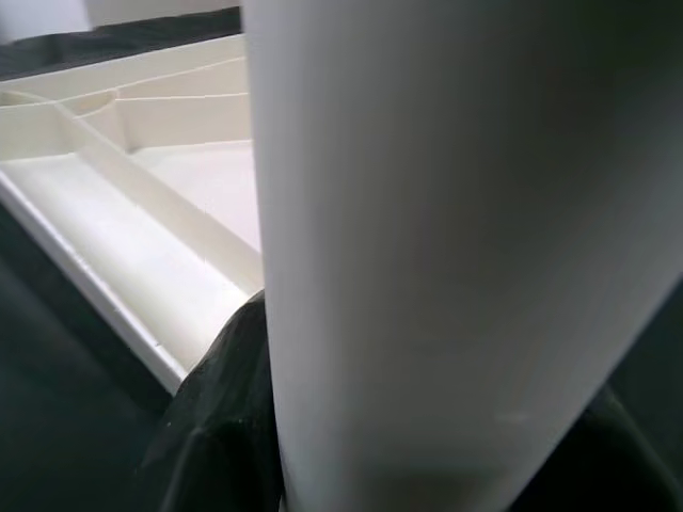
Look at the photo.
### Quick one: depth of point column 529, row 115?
~4.1 cm

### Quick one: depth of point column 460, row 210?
~4.7 cm

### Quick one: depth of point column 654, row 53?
~3.8 cm

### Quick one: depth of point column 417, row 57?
~4.1 cm

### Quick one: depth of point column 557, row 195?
~4.6 cm

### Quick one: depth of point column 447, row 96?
~4.2 cm

